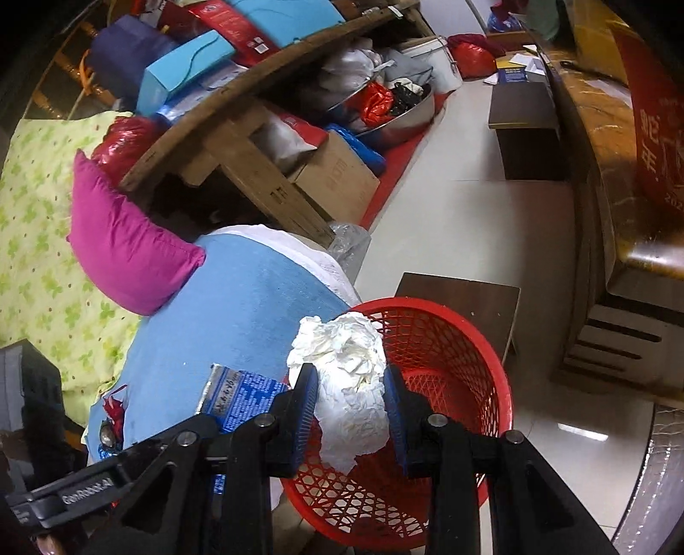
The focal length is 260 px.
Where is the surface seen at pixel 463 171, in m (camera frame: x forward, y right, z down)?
(0.773, 0.410, -0.455)

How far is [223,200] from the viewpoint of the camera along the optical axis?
3.305 ft

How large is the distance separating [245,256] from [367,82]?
3.097ft

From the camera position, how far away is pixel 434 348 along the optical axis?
0.900ft

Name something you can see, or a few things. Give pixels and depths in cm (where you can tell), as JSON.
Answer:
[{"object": "dark wooden stool", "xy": [466, 299], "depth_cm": 34.4}, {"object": "crumpled white paper wad", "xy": [346, 376], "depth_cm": 10.9}, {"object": "wooden cabinet", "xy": [620, 214]}]

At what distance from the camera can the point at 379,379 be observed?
11.2 cm

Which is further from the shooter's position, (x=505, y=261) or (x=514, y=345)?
(x=505, y=261)

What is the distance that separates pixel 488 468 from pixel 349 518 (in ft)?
0.713

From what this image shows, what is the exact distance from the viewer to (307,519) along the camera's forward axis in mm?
184

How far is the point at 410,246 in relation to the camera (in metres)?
0.753

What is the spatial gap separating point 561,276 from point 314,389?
609mm

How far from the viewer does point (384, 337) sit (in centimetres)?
30.0

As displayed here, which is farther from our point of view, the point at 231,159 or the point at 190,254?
the point at 231,159

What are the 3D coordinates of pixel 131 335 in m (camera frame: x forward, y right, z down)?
(0.816, -0.898, 0.143)

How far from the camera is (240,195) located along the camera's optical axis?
606mm

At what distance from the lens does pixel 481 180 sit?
2.312 feet

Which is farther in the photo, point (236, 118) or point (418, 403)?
point (236, 118)

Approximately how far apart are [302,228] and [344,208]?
0.241 metres
